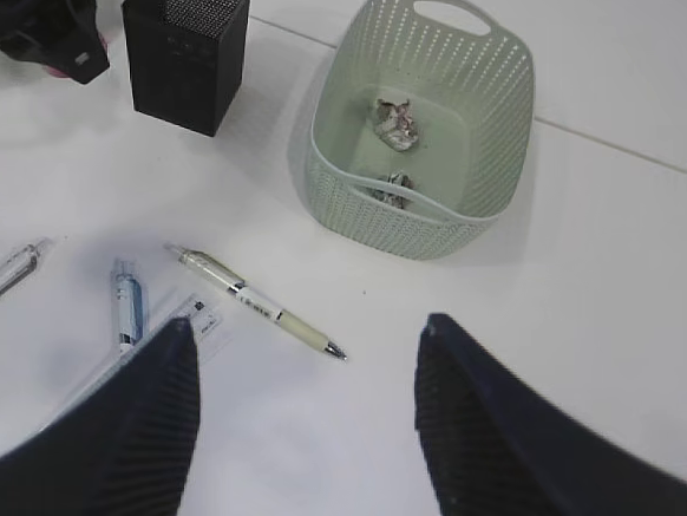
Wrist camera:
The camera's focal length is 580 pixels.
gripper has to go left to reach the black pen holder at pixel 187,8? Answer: Yes.
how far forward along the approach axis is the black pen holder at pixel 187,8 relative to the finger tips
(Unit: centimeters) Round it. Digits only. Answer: 40
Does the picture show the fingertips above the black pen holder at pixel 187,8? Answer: No.
